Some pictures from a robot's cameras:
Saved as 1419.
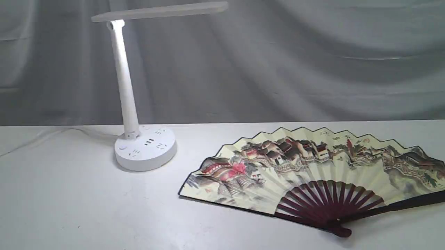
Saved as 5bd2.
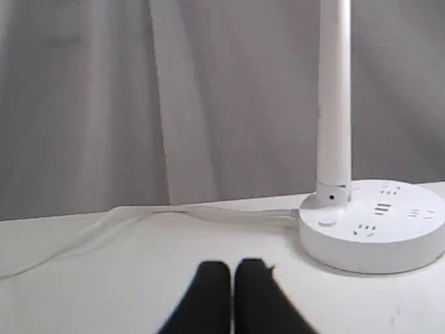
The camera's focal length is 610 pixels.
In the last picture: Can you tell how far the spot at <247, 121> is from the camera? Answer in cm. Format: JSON {"result_cm": 149}
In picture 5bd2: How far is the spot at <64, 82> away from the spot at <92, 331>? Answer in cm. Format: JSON {"result_cm": 111}
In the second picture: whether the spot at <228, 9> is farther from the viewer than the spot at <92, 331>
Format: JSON {"result": true}
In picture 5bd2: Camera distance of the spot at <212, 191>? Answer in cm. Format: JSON {"result_cm": 153}
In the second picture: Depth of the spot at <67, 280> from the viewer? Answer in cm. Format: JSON {"result_cm": 60}
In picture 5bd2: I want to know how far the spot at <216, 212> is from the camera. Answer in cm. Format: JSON {"result_cm": 71}
